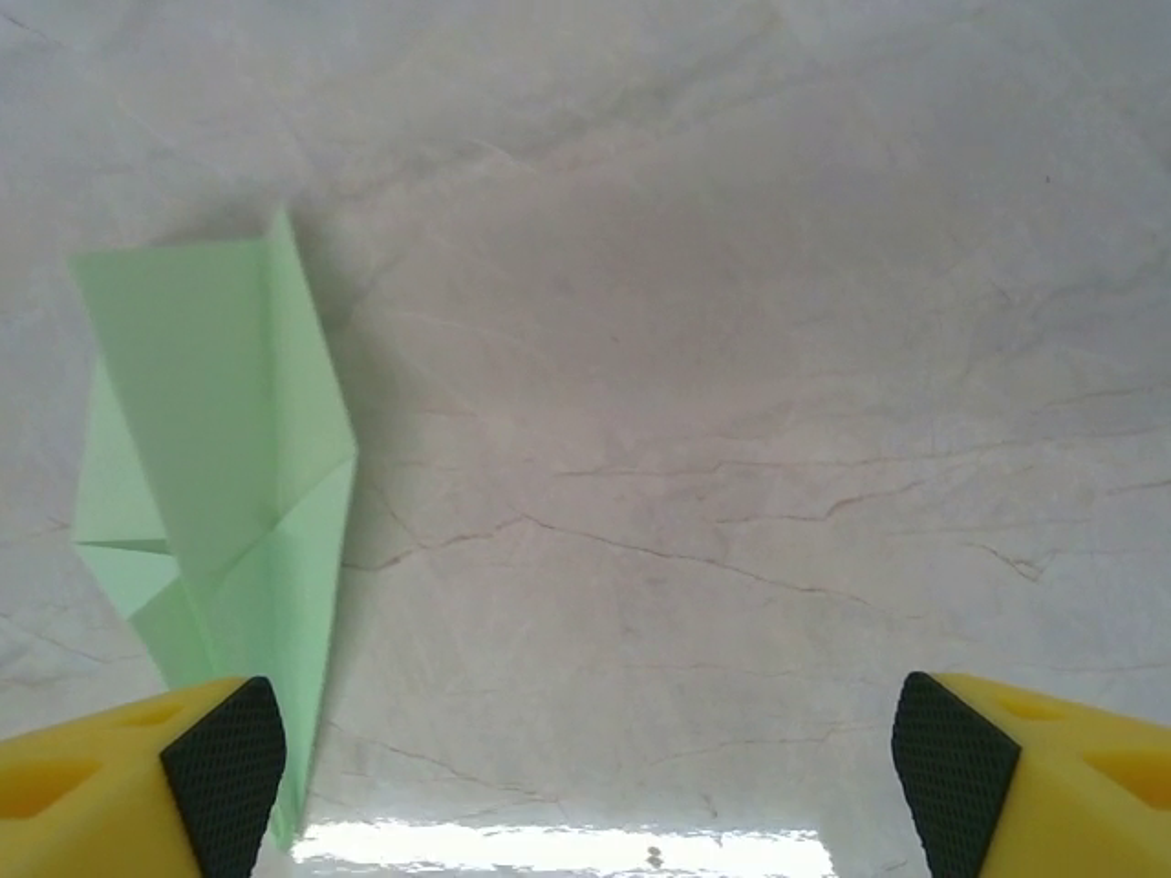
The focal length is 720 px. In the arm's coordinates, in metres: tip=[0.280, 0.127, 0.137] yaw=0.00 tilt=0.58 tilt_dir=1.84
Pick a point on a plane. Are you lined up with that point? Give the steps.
Plane: pixel (229, 531)
Spot straight below the gripper: (659, 600)
Gap right in the picture ≈ -0.141 m
Gap up in the picture ≈ 0.021 m
Picture right, in the arm's axes = (cos(yaw), sin(yaw)) = (cos(0.00), sin(0.00)) = (1.000, 0.000)
Picture up, in the arm's axes = (-sin(yaw), cos(yaw)) = (0.000, 1.000)
Move = gap right × picture right + gap up × picture up = -0.141 × (1.000, 0.000) + 0.021 × (0.000, 1.000) = (-0.141, 0.021) m
Target = tip + move = (0.280, 0.127) + (-0.141, 0.021) = (0.139, 0.148) m
Distance to move = √((-0.141)² + 0.021²) = 0.143 m
Lined up (within 0.02 m)? 0.143 ≥ 0.02, so no
